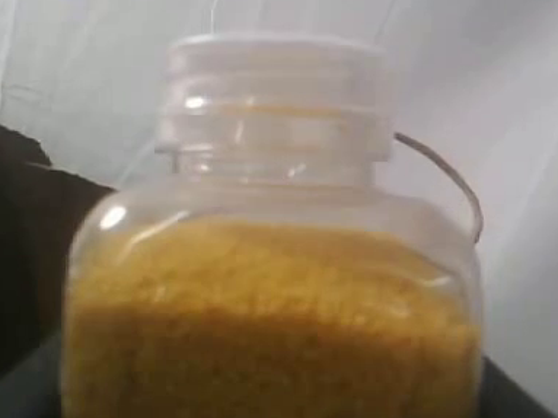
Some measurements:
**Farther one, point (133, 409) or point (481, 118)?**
Point (481, 118)

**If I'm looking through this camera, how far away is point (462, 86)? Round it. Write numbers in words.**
Fifty-one centimetres

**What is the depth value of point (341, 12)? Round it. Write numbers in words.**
Fifty-five centimetres

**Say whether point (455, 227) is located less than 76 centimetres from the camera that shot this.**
Yes

